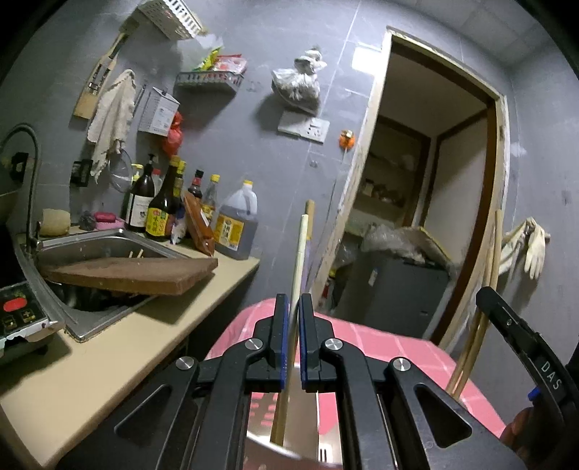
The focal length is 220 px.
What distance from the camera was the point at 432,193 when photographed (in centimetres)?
167.7

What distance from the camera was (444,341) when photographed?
0.807m

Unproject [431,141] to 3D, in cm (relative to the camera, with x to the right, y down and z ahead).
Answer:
(141.0, -103.7, 173.5)

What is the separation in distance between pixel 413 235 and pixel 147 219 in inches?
52.84

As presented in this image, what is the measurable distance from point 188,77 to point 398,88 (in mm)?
1674

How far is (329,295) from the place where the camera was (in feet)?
5.865

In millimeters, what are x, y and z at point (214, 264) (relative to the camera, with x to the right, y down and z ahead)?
(-172, 46, 480)

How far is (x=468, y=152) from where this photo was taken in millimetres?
1129

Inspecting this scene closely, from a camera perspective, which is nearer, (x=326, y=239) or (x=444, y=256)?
(x=326, y=239)

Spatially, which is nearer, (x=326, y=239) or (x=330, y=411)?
(x=330, y=411)

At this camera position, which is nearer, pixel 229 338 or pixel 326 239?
pixel 229 338

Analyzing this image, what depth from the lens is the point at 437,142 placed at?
5.432 feet

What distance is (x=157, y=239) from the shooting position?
60.6 centimetres

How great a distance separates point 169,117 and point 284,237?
24.66 inches

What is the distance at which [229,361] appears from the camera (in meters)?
0.069

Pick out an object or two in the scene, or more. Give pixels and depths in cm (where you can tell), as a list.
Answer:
- beige counter [109,344]
- wooden cutting board [138,275]
- shiny metal holder [290,434]
- sink [91,253]
- thin pale chopstick [299,253]: 14.2 cm

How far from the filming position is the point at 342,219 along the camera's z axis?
76.9 cm

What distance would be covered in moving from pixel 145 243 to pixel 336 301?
152.3 cm
